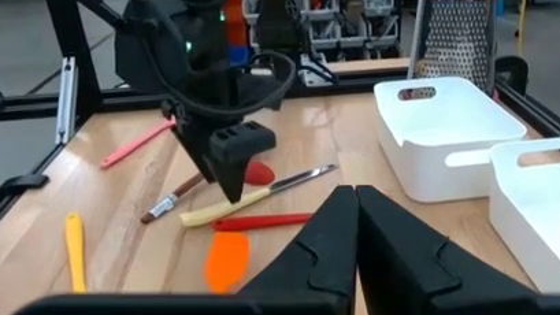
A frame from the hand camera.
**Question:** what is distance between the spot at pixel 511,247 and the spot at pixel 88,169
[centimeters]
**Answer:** 54.7 cm

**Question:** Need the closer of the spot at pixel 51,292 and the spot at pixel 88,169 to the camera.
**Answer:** the spot at pixel 51,292

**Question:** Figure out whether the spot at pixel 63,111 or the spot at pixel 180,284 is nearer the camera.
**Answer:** the spot at pixel 180,284

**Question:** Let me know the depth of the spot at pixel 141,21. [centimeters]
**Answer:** 34.1 cm

